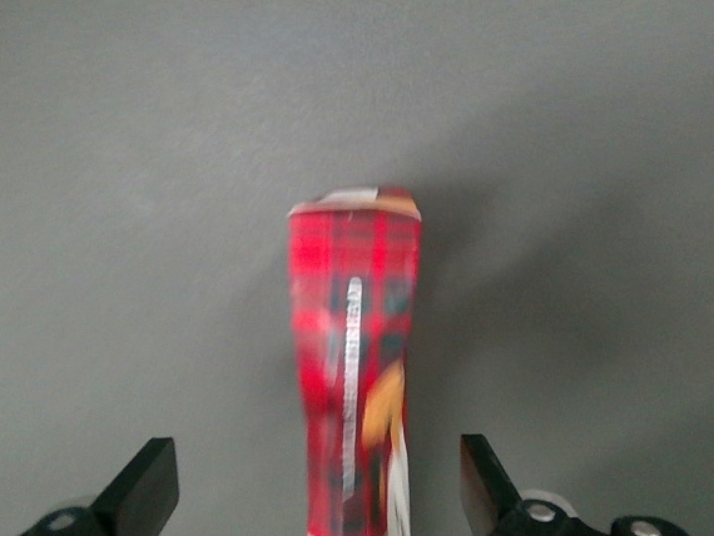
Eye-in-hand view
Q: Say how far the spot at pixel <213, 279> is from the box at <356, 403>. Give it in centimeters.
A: About 13.7 centimeters.
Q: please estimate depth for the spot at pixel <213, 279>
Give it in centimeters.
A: About 26.1 centimeters.
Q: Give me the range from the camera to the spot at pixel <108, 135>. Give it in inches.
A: About 9.7 inches.
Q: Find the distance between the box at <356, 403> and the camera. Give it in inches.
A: About 6.1 inches.
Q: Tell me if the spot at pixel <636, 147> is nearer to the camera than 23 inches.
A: Yes.
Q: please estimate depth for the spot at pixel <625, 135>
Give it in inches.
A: About 9.6 inches.
